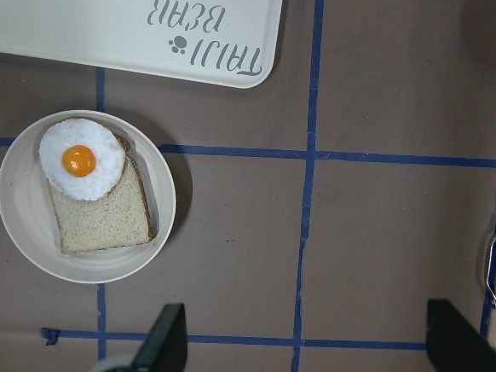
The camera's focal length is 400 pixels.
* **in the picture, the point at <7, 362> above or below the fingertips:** below
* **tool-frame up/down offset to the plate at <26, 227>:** down: 0.044 m
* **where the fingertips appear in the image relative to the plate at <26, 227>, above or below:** below
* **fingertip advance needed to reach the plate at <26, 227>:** 0.292 m
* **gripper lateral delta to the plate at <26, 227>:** left: 0.299 m
